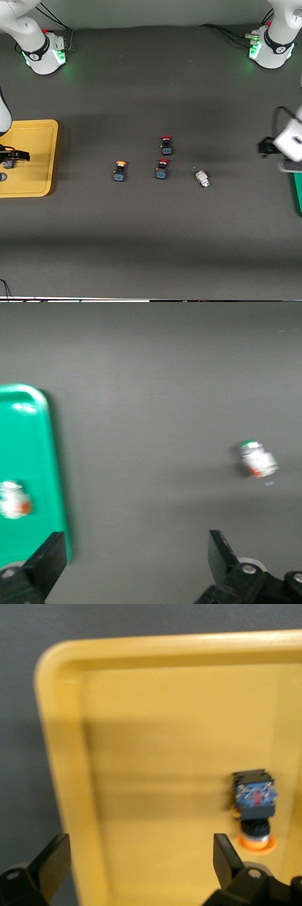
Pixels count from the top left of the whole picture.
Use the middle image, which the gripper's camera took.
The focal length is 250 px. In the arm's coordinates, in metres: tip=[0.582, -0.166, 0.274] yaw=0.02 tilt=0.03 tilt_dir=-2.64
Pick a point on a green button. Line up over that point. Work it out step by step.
Green button: pixel (248, 443)
Spot straight below the gripper: (151, 473)
Offset right in the picture: about 0.161 m
Offset up in the picture: about 0.052 m
Picture right, in the arm's axes = (cos(yaw), sin(yaw)) = (cos(0.02), sin(0.02)) = (1.000, 0.020)
Picture up, in the arm's axes = (-sin(yaw), cos(yaw)) = (-0.020, 1.000)
Move = offset right * picture right + offset up * picture up = 0.161 * (1.000, 0.020) + 0.052 * (-0.020, 1.000) = (0.160, 0.055) m
Goal = tip + move = (0.582, -0.166) + (0.160, 0.055) = (0.742, -0.111) m
Distance to move = sqrt(0.160^2 + 0.055^2) = 0.169 m
Already lined up (within 0.02 m)? 0.169 >= 0.02, so no
